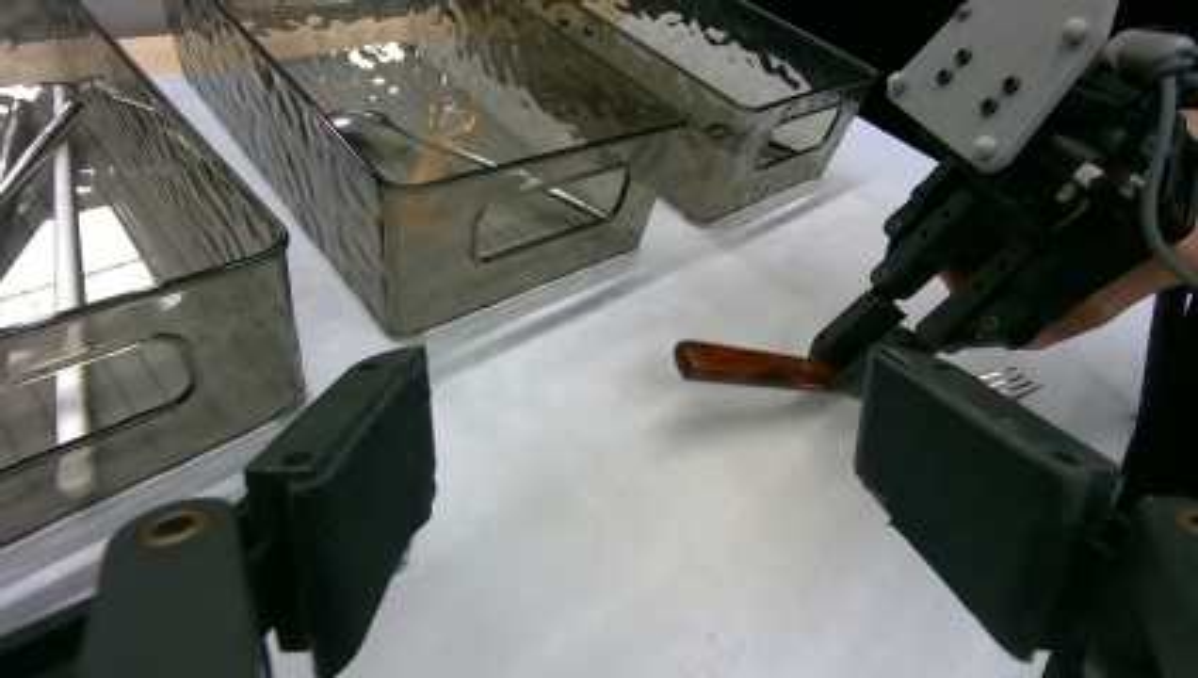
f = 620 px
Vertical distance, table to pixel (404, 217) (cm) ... 6.4
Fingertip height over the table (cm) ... 11.6
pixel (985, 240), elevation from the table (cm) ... 8.8
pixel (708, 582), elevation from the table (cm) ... 0.0
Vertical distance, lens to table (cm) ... 19.9
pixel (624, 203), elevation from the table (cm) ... 3.9
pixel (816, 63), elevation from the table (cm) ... 6.4
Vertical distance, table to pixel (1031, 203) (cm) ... 11.7
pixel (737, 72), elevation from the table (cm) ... 3.2
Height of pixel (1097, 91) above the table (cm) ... 15.6
